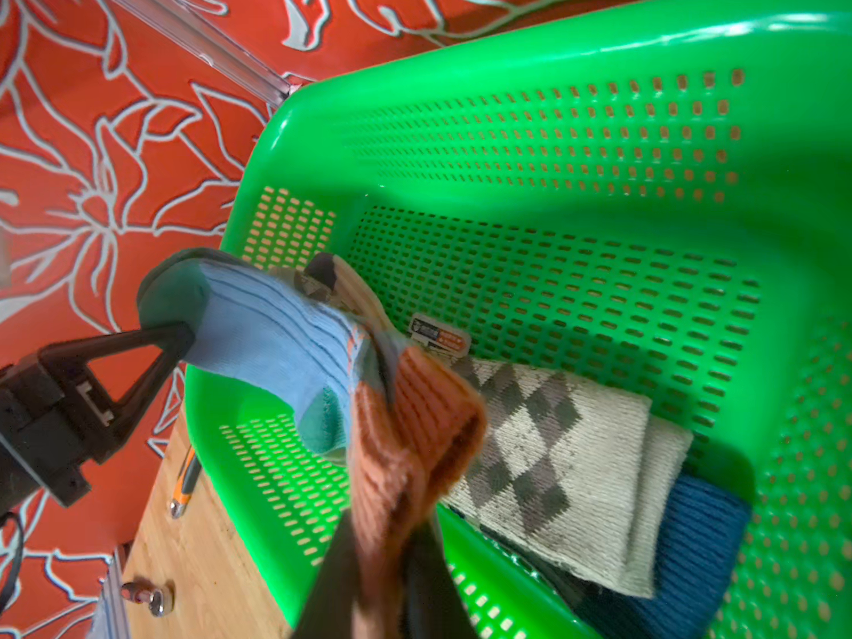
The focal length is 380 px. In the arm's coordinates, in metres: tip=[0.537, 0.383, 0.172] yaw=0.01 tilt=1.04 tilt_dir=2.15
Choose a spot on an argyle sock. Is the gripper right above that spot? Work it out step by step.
Argyle sock: pixel (548, 442)
Spot straight below the gripper: (560, 498)
Offset right in the image: about -0.003 m
Offset up in the image: about 0.023 m
Image right, in the arm's axes = (cos(yaw), sin(yaw)) = (cos(0.01), sin(0.01)) = (1.000, 0.010)
Image up, in the arm's axes = (-sin(yaw), cos(yaw)) = (-0.010, 1.000)
Move = offset right * image right + offset up * image up = -0.003 * (1.000, 0.010) + 0.023 * (-0.010, 1.000) = (-0.003, 0.023) m
New position = tip + move = (0.537, 0.383) + (-0.003, 0.023) = (0.534, 0.406) m
Length of the move = sqrt((-0.003)^2 + 0.023^2) = 0.023 m
Lined up (within 0.02 m)? 0.023 >= 0.02, so no
